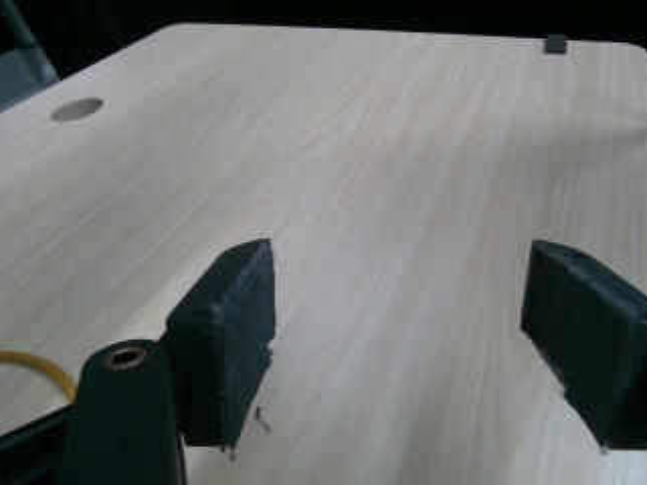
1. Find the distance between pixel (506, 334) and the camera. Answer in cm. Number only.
20.0
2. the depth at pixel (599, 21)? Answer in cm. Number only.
95.2
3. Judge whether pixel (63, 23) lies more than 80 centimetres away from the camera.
yes
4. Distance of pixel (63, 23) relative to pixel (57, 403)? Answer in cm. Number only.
186.7
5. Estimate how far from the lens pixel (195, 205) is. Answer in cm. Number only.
31.2
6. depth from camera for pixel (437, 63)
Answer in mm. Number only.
434
